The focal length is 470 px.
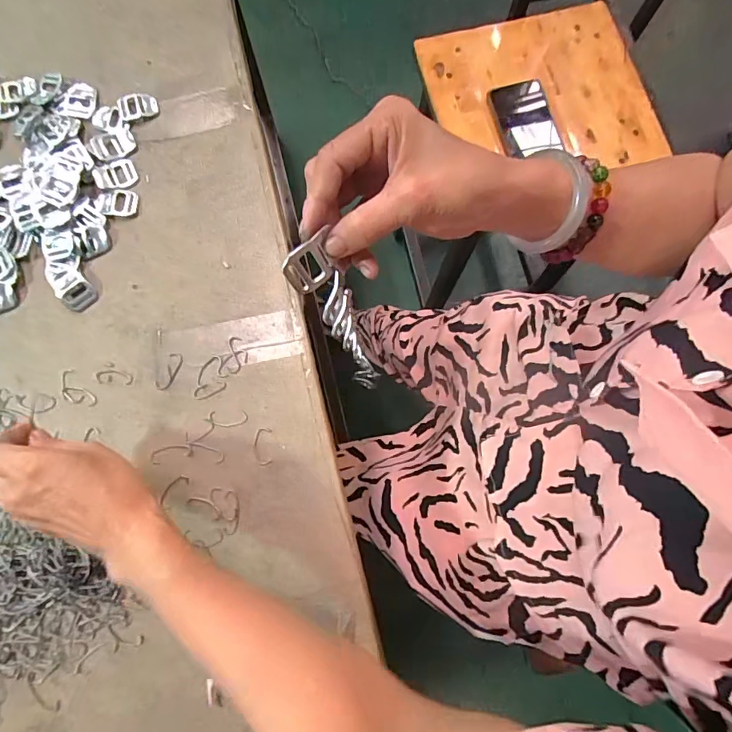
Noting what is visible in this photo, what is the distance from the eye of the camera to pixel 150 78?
48.9cm

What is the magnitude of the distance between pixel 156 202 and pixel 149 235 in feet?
0.120

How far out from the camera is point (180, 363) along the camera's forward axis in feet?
1.417

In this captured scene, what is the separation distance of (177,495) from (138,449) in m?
0.054

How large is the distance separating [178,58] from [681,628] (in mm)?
620

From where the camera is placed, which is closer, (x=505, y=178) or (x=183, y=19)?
(x=505, y=178)

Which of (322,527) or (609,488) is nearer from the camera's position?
(609,488)

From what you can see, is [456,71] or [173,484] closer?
[173,484]

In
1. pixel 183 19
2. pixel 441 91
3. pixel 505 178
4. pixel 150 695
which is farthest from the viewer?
pixel 441 91

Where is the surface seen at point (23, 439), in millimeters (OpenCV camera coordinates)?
(-253, 54, 349)

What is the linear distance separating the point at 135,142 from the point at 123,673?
487 millimetres

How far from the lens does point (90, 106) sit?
0.477 m

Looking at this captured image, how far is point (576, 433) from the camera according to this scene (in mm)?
352

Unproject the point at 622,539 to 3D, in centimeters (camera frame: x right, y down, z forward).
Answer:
(12.5, 8.4, 22.7)

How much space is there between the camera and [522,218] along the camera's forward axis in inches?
11.01

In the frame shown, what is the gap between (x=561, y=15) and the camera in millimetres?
672

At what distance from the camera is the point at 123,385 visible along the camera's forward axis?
431 millimetres

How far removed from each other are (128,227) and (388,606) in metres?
0.649

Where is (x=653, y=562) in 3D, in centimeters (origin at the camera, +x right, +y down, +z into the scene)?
(12.8, 8.8, 20.9)

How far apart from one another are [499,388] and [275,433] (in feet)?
0.750

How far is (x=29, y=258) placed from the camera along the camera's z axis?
0.448 meters

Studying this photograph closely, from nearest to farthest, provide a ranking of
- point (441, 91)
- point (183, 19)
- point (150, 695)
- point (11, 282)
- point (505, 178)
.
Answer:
point (505, 178) → point (150, 695) → point (11, 282) → point (183, 19) → point (441, 91)

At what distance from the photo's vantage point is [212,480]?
0.413 meters
